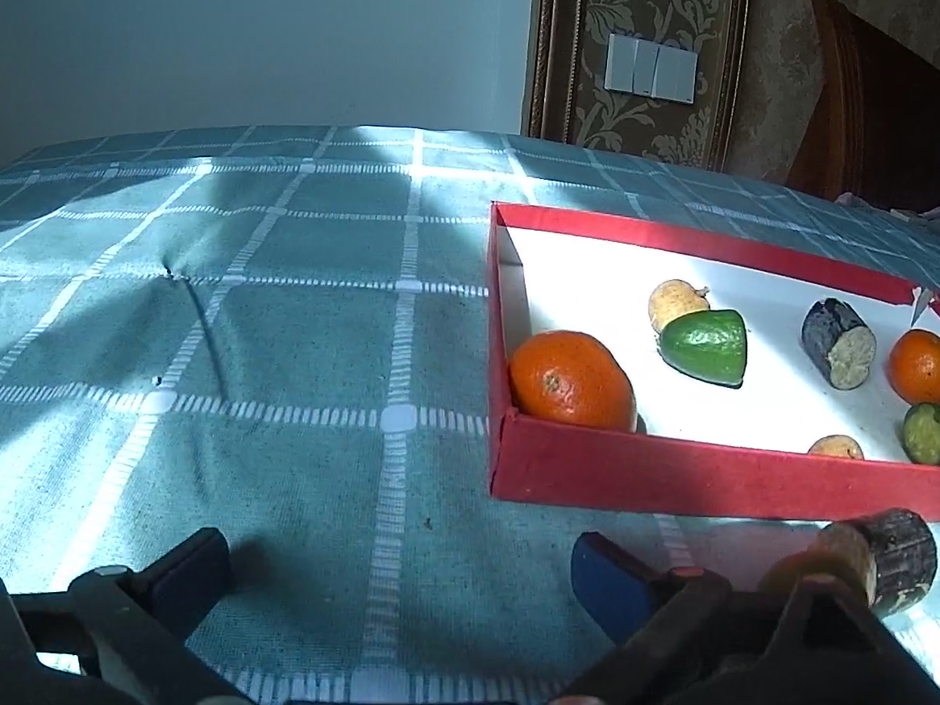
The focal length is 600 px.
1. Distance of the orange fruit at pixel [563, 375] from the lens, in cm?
I'd say 17 cm.
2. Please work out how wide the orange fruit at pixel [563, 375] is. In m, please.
I'd say 0.04 m.
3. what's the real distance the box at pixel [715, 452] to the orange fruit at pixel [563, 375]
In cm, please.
It comes to 5 cm.
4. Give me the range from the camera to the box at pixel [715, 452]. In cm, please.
The box at pixel [715, 452] sits about 16 cm away.
